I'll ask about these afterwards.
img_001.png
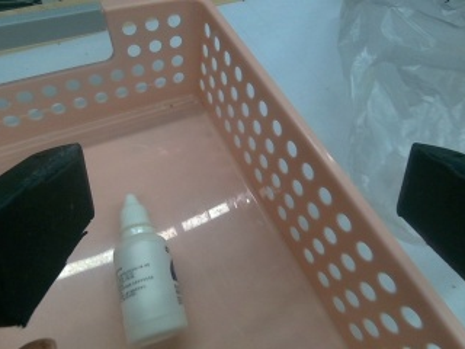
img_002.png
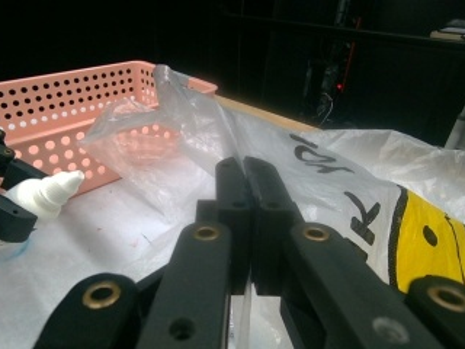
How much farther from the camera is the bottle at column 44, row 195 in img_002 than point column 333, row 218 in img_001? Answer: 35mm.
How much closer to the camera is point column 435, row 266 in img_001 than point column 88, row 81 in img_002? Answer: 279mm.
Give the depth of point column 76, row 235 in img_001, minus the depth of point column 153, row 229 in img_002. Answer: -221mm.
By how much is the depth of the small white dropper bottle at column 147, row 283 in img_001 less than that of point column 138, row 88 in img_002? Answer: 395mm.
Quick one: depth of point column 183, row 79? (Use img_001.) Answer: 246mm.
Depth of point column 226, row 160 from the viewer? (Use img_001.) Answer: 235mm.
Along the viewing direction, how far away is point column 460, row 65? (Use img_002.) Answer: 1396mm.
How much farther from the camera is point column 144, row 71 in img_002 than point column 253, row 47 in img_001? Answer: 225mm.
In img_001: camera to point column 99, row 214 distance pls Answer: 204mm.
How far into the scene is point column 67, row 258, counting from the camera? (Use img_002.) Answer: 262mm.
